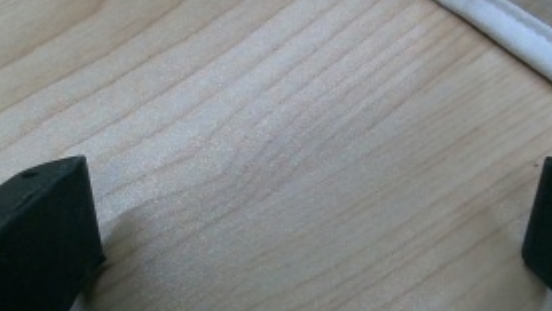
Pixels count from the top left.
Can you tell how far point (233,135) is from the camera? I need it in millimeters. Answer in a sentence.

In camera coordinates, point (233,135) has a depth of 108 mm.

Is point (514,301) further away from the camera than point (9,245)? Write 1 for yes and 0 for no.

1

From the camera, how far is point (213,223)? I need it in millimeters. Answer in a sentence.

The range from the camera to point (213,223) is 98 mm.

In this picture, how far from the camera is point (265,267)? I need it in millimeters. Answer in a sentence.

In this image, the depth of point (265,267) is roughly 94 mm.

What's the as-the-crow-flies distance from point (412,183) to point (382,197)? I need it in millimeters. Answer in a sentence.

Taking depth into account, point (412,183) and point (382,197) are 8 mm apart.

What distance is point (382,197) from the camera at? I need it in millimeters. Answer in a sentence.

The camera sees point (382,197) at a depth of 100 mm.

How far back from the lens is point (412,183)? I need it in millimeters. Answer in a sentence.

The distance between the camera and point (412,183) comes out to 102 mm.

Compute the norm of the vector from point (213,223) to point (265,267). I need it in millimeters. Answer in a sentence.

The actual distance between point (213,223) and point (265,267) is close to 16 mm.

